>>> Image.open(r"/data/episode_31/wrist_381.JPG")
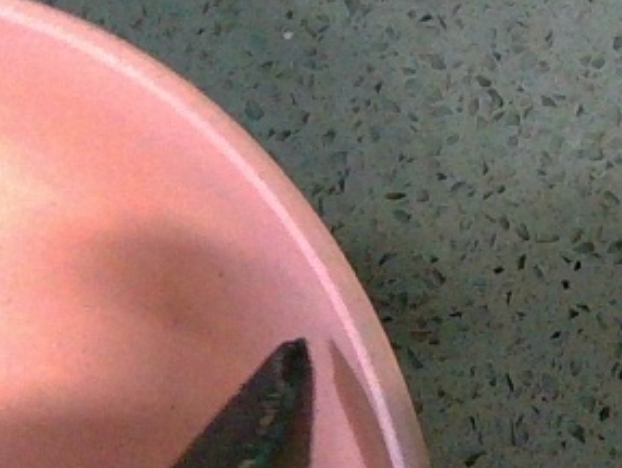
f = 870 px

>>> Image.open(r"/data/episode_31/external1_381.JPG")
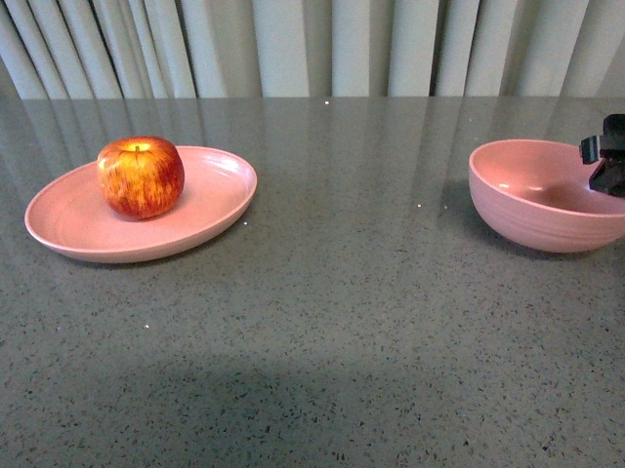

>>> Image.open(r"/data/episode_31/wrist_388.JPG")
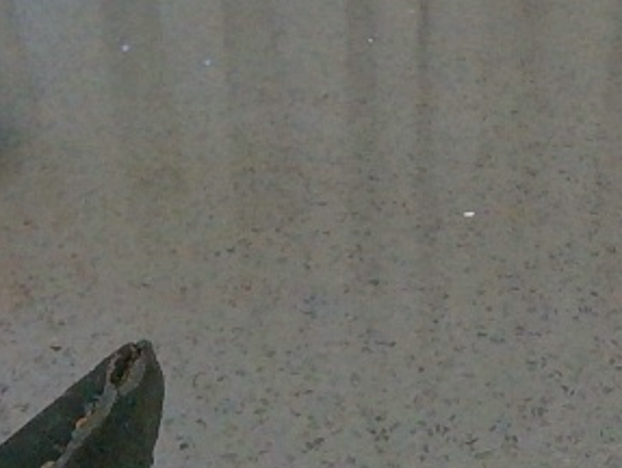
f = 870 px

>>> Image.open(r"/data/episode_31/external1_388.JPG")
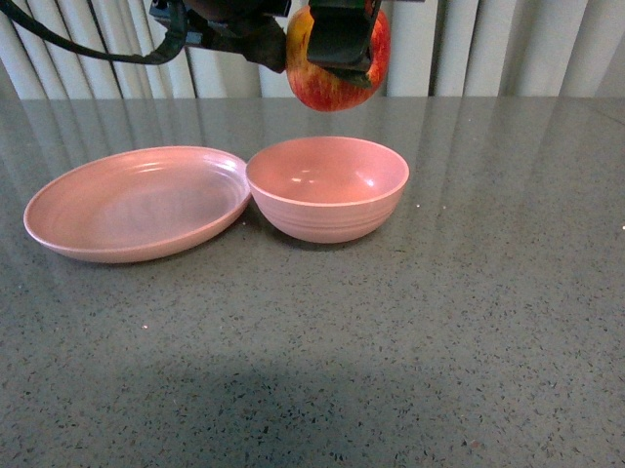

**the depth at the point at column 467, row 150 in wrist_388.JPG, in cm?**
39.6

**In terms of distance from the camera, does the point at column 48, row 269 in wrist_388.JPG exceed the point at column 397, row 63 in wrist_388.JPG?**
No.

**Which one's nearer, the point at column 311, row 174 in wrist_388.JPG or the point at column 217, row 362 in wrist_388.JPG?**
point at column 217, row 362 in wrist_388.JPG

